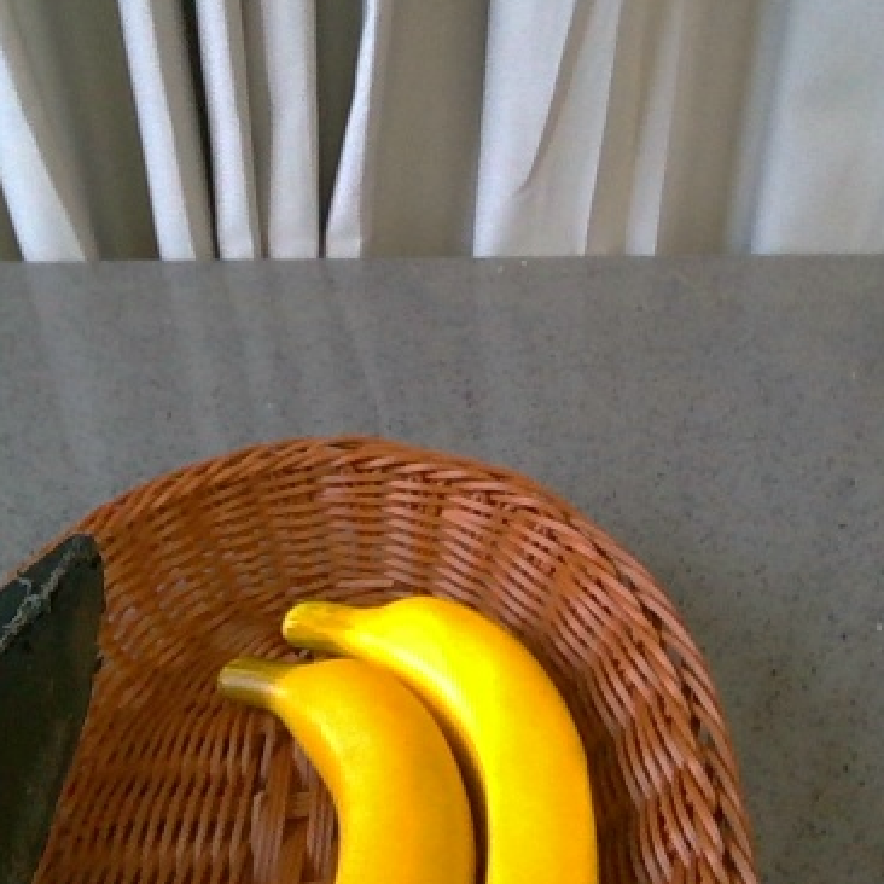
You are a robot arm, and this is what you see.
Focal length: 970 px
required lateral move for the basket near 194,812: left
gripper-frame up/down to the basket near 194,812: down by 221 millimeters
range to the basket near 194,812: 316 millimeters
